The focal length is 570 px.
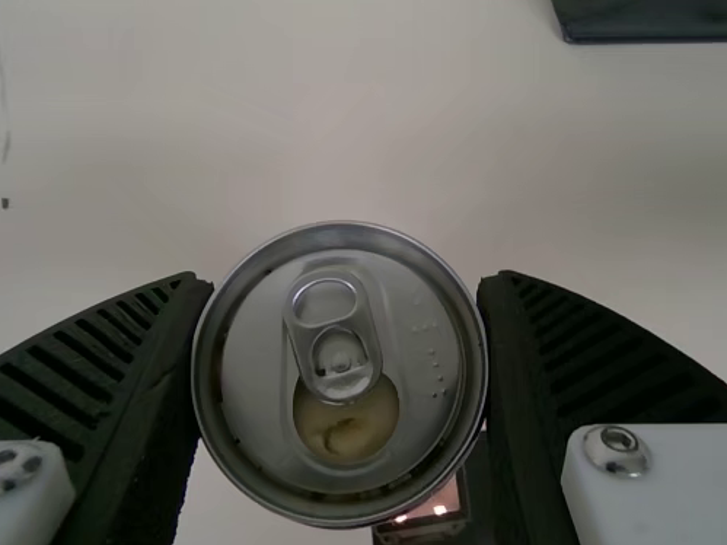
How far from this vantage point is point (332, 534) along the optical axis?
11.45 inches

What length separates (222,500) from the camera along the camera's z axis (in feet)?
0.956

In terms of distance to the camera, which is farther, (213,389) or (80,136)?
(80,136)

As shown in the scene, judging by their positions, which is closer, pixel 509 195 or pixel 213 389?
pixel 213 389

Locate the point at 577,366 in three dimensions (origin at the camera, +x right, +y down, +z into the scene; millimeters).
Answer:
(34, 15, 90)

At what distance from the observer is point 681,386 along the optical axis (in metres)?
0.083

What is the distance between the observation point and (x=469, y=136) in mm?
354

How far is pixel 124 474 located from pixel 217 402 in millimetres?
30

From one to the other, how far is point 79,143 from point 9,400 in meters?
0.289

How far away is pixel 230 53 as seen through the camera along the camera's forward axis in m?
0.355

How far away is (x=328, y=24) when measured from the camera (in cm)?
36.7

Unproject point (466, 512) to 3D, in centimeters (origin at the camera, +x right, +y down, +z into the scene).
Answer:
(5.3, 12.3, 29.7)

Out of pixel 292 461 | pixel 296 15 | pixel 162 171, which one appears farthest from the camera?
pixel 296 15

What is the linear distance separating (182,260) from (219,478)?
11.7cm

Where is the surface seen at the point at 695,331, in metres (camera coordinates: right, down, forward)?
(0.198, 0.035, 0.332)

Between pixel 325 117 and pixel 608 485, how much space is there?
0.314 meters

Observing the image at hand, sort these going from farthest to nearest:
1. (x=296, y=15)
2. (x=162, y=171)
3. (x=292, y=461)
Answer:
(x=296, y=15) > (x=162, y=171) > (x=292, y=461)

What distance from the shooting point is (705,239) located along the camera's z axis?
348mm

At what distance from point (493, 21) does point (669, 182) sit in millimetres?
160

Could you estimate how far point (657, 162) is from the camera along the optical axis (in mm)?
360

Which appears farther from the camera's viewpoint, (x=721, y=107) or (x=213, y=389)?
(x=721, y=107)

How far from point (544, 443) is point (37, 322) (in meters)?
0.300

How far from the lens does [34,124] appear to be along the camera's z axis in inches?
13.11
